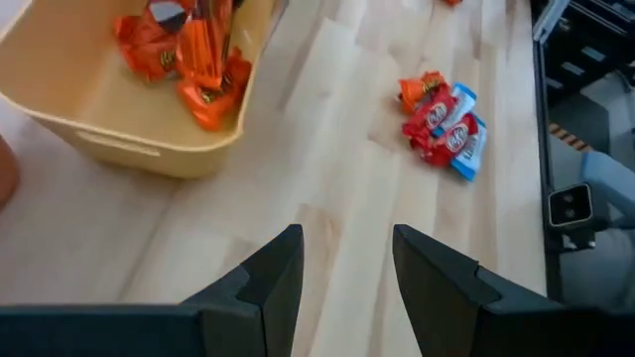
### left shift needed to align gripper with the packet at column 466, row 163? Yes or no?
No.

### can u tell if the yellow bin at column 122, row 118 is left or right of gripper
Left.

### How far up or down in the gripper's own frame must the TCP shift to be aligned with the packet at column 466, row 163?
0.044 metres down.

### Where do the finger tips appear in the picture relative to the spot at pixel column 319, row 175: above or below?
Below.

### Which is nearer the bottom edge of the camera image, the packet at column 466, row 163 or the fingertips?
The fingertips.

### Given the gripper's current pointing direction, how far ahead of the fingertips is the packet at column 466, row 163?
About 0.237 metres.

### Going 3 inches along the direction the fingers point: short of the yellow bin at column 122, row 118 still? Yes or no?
Yes.

